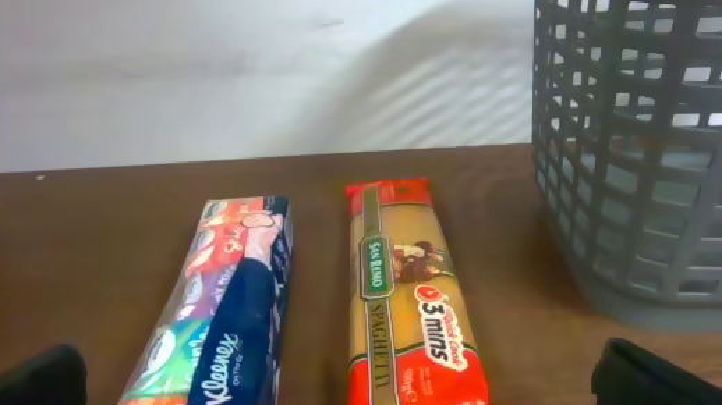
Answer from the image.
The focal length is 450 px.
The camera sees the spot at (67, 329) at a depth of 355 millimetres.
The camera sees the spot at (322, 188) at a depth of 538 millimetres.
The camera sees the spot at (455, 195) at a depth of 508 millimetres.
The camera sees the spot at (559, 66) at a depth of 318 millimetres.
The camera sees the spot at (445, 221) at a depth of 462 millimetres.
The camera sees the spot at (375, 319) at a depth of 302 millimetres.
